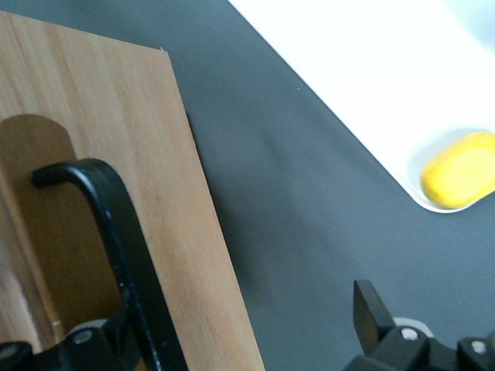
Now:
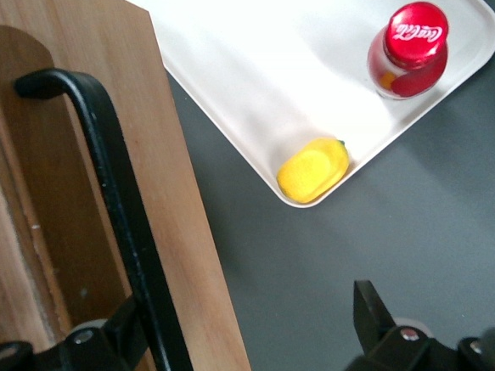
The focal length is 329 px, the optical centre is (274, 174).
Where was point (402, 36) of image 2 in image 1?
out of view
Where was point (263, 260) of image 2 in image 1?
[391, 269]
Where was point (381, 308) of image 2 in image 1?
on the gripper
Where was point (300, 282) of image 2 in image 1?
[436, 295]
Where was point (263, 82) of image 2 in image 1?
[401, 69]
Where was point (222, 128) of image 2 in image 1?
[348, 123]
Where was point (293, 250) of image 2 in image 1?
[429, 260]
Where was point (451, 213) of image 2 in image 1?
out of view
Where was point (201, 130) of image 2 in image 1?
[321, 125]
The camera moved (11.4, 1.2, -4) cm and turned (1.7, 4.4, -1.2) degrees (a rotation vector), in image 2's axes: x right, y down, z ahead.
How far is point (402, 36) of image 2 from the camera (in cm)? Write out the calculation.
Match in image 1: out of view, so can't triangulate
Estimated depth ≈ 17.8 cm
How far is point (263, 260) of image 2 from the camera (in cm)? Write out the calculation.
Match in image 1: (391, 269)
Lens distortion: small
Corrected for the turn = (391, 269) rotated by (-1.7, -4.4, 1.2) degrees = (362, 279)
Disparity in x = 362 - 263 = 99 px
Pixels from centre = 362 - 274 = 88 px
Depth = (focal length · move right - pixels from centre · move ahead) / disparity = (329 · 11.4 - 88 · (-4)) / 99 = (3750.6 - (-352)) / 99 = 4102.6 / 99 = 41.4 cm
